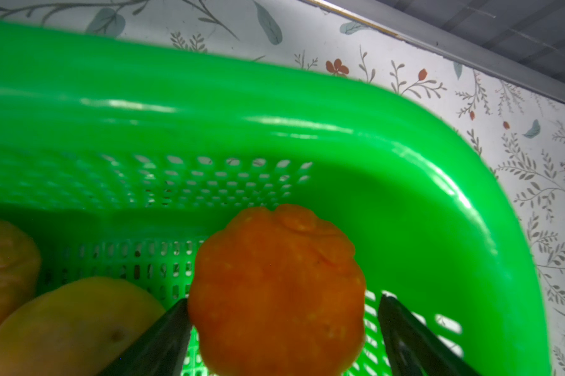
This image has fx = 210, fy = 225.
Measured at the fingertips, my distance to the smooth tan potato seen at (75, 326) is 2.9 inches.
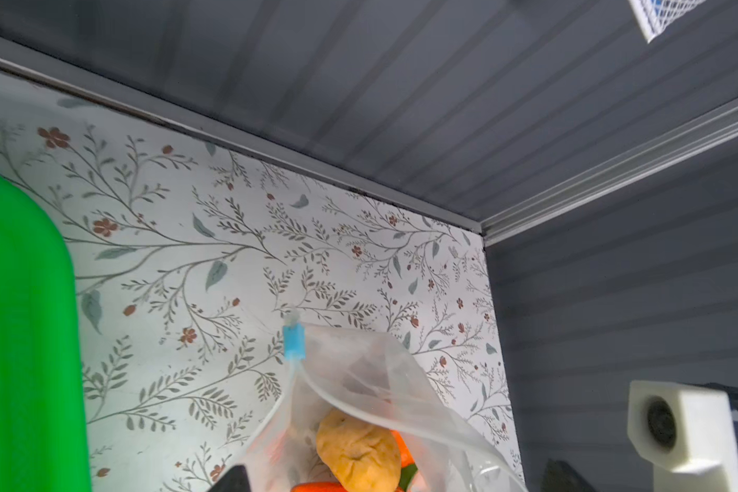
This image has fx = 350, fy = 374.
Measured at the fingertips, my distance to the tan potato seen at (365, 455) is 9.4 inches.
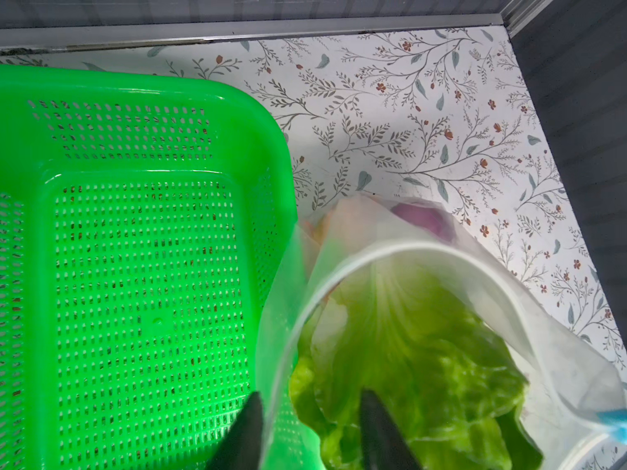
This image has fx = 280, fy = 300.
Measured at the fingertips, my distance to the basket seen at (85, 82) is 10.5 inches.
